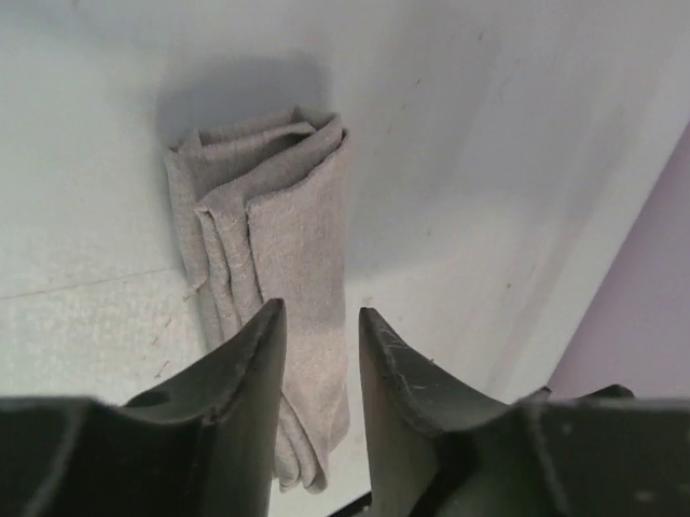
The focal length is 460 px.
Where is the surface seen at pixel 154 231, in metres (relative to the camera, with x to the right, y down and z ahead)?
(-0.084, -0.012, 0.201)

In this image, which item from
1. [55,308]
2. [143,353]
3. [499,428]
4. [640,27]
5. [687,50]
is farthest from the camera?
[687,50]

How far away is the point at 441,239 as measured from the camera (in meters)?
0.371

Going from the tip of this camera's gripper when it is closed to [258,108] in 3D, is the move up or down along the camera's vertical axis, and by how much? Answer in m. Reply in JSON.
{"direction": "up", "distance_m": 0.086}

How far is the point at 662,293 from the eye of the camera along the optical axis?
2.490 ft

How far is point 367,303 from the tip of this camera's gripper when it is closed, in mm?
194

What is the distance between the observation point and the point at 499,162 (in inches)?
14.83

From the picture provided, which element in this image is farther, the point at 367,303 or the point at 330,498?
the point at 330,498

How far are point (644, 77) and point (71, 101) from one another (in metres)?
0.548

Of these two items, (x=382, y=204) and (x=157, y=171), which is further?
(x=382, y=204)

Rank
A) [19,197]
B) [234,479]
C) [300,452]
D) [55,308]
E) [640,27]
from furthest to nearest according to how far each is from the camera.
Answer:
1. [640,27]
2. [300,452]
3. [55,308]
4. [19,197]
5. [234,479]

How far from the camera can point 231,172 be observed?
0.194m

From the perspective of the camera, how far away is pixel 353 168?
26.7 centimetres

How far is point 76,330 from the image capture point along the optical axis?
0.197m

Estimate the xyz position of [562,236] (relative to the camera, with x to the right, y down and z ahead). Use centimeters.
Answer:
(25.5, -2.6, 55.5)

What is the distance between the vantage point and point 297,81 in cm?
21.5

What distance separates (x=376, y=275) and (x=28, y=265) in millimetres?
216

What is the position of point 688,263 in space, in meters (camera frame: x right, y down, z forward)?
(0.529, 0.007, 0.732)

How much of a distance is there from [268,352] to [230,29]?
141 mm

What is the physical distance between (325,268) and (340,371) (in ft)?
0.309

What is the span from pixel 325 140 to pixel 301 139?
11 mm

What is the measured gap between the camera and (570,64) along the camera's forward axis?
14.96 inches

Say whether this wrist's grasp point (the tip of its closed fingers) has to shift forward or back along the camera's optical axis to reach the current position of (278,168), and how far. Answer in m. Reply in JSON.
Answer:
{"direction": "forward", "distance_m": 0.042}

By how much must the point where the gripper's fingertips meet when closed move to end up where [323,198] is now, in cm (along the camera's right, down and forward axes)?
(-0.2, -4.6, 6.7)

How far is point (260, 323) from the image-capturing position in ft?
0.392

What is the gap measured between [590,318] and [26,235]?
0.879 meters
